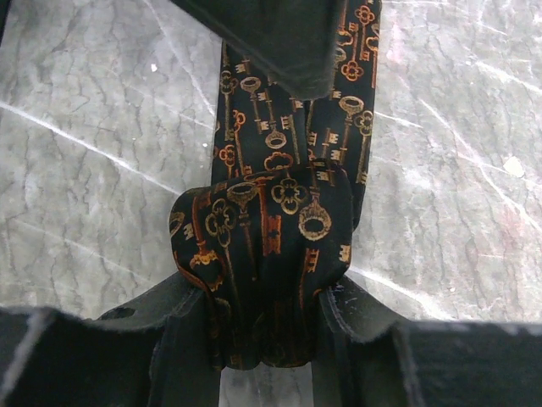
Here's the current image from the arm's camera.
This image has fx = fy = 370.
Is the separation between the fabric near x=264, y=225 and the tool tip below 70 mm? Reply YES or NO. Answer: YES.
